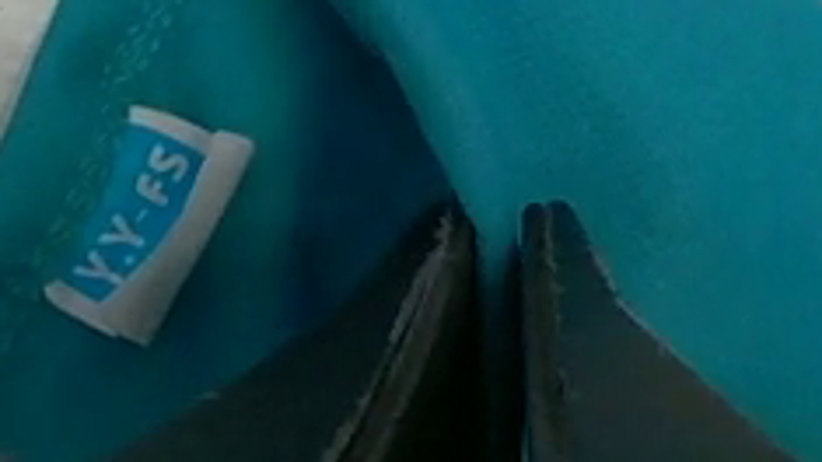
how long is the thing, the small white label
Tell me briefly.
Roughly 1 inch.
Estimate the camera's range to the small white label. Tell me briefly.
6 inches from the camera.
